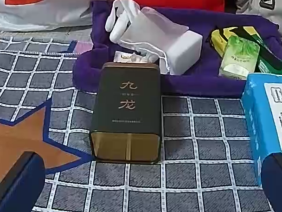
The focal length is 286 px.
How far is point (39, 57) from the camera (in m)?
0.48
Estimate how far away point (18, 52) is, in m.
0.48
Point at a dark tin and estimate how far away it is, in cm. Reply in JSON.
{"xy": [128, 110], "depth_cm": 32.2}
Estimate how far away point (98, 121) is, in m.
0.31
